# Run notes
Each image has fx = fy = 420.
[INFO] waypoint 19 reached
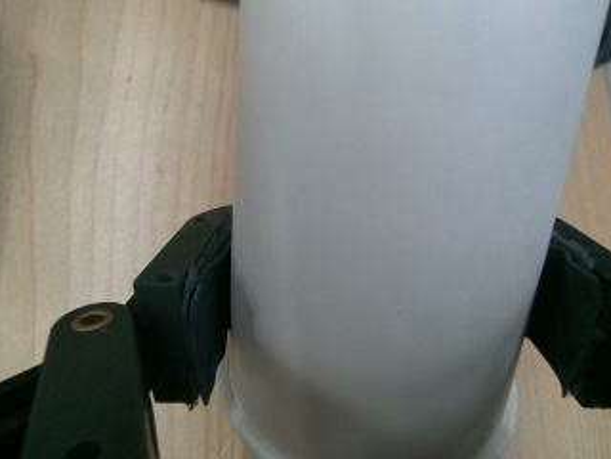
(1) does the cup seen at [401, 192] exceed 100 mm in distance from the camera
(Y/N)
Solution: N
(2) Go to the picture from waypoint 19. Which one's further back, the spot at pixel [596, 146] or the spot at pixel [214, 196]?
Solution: spot at pixel [596, 146]
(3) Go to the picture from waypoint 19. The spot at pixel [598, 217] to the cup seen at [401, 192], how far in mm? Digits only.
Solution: 170
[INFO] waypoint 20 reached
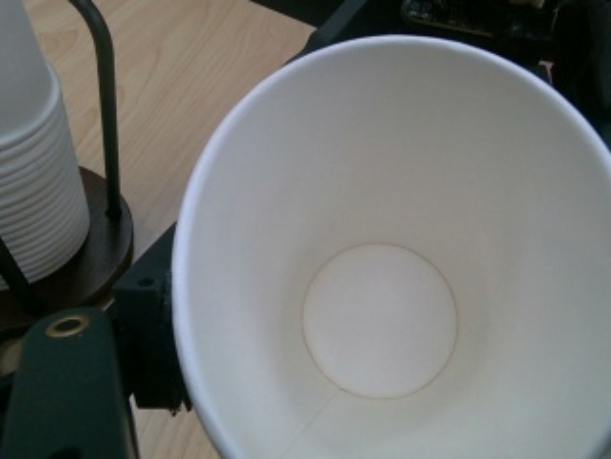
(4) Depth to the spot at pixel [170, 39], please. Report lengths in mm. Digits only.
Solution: 382
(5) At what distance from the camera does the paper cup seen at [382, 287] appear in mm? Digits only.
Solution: 109
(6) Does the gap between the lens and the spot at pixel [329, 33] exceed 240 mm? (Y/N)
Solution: N
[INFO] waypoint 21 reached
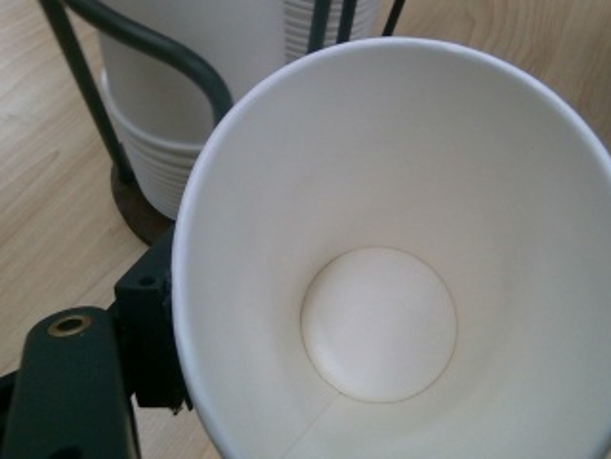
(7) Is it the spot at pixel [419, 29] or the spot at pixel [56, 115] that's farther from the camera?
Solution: spot at pixel [419, 29]
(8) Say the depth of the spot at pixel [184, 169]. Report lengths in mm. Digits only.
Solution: 171
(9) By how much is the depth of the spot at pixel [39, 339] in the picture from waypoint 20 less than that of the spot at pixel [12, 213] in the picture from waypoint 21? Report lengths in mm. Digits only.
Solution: 156
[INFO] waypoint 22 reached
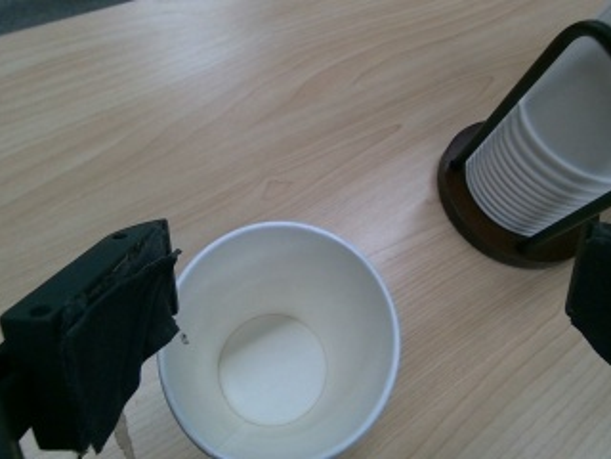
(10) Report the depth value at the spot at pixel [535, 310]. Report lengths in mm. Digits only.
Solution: 236
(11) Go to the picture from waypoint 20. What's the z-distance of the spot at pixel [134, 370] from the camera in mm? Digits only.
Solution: 70
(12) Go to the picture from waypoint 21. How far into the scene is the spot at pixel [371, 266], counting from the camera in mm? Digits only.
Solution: 124
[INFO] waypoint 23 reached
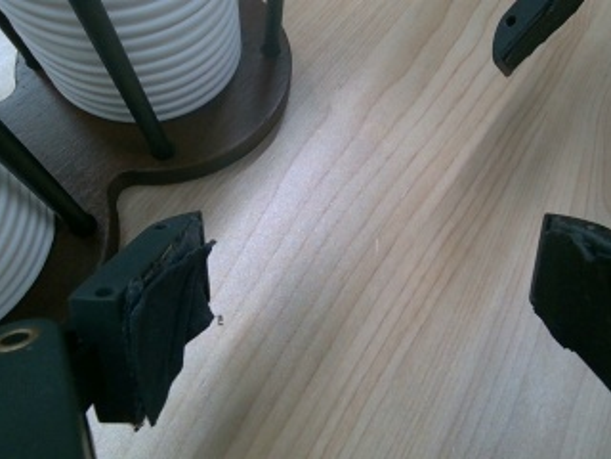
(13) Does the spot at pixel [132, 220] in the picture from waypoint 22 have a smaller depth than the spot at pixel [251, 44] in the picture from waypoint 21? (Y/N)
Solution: N
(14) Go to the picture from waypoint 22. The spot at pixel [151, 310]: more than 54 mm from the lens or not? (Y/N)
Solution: Y
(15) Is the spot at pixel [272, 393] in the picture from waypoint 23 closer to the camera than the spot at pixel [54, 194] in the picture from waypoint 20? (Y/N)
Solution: Y
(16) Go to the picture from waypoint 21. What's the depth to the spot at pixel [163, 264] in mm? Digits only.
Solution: 73
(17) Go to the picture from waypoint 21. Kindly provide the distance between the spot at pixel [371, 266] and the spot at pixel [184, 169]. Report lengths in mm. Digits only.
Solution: 90
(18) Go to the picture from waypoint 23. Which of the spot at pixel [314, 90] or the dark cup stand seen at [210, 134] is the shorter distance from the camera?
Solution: dark cup stand seen at [210, 134]
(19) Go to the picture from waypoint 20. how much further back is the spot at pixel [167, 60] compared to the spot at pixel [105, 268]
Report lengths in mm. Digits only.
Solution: 141
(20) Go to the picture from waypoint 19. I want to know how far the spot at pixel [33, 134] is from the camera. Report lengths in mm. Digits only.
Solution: 153
